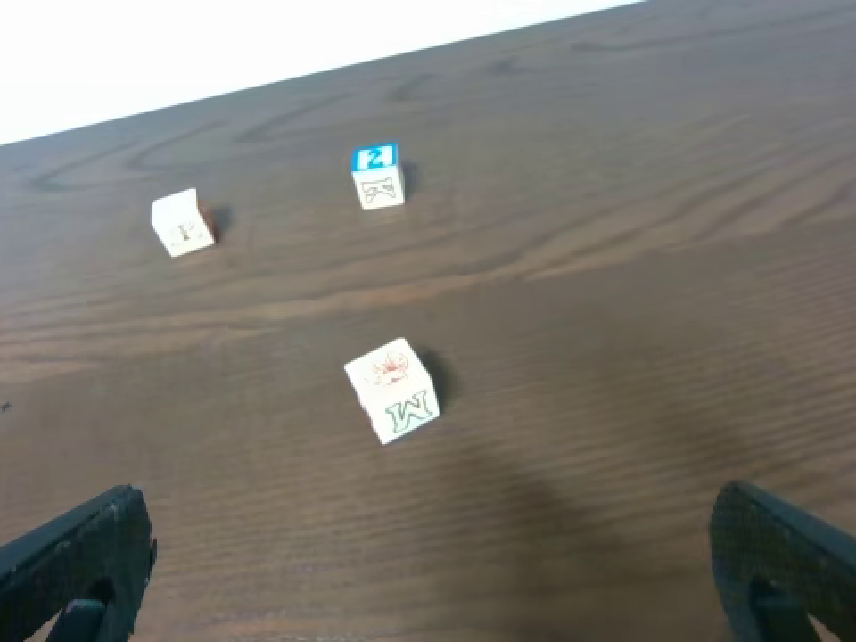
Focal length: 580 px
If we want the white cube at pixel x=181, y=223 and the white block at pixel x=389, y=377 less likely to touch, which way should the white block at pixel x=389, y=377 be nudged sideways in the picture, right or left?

right

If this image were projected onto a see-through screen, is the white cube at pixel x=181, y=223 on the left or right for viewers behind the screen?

right

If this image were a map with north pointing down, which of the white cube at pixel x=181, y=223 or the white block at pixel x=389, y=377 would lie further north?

the white block

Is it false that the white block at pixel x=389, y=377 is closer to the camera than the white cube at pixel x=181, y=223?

no

